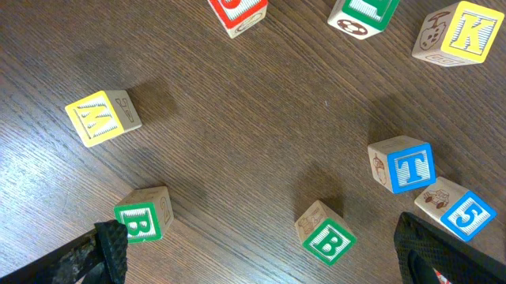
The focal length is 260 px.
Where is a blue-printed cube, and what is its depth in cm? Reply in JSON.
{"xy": [401, 158], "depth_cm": 17.4}
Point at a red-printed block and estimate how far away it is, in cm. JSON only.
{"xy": [241, 13], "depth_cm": 15.6}
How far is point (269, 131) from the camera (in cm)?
20.2
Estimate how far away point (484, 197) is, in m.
0.21
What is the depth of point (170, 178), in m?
0.21
